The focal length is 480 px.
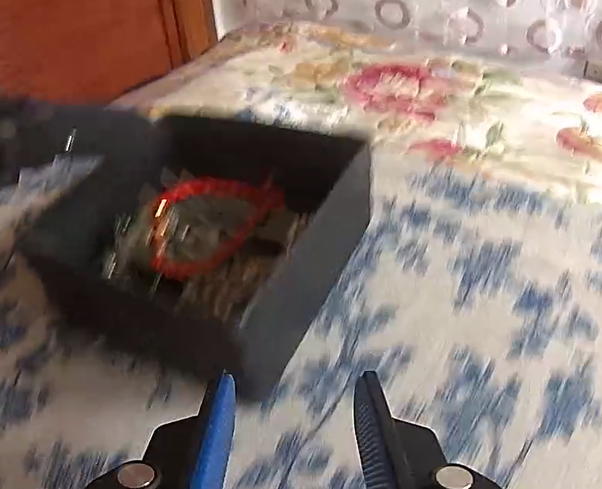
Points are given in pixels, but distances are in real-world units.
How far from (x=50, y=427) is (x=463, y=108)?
1.024m

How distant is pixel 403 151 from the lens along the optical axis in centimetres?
85.2

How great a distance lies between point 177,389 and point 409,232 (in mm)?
149

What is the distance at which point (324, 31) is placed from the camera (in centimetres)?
135.6

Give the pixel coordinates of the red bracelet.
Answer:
(220, 230)

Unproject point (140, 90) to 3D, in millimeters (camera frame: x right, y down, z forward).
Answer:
(-389, -379, 1079)

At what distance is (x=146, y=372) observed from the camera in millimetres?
203

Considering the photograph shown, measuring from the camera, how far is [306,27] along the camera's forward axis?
136.2 centimetres

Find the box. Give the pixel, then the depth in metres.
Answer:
(321,242), 0.199 metres

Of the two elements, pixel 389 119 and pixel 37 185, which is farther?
pixel 389 119

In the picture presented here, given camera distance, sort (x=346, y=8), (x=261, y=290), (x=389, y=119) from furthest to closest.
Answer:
1. (x=346, y=8)
2. (x=389, y=119)
3. (x=261, y=290)

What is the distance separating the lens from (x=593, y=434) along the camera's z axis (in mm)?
159

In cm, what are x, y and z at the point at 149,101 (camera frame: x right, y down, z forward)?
(-33.0, -31.7, 98.2)

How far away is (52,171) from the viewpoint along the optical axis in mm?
357

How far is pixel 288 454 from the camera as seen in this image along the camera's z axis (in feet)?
0.557

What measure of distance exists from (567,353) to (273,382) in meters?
0.133

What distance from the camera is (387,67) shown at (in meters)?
1.188

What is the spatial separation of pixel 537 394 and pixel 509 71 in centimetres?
118.7

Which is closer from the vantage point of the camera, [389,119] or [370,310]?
[370,310]
